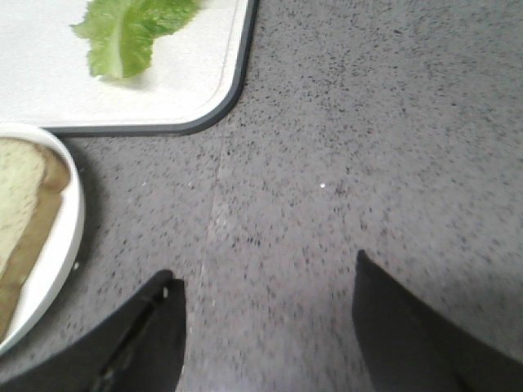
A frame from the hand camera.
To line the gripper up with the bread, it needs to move 16.2 cm left.
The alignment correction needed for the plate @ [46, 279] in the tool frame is 14.1 cm left and 7.7 cm down.
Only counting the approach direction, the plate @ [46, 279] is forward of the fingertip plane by 12.5 cm.
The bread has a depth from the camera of 28.4 cm.
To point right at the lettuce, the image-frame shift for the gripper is up.
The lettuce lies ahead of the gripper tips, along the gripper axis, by 25.3 cm.
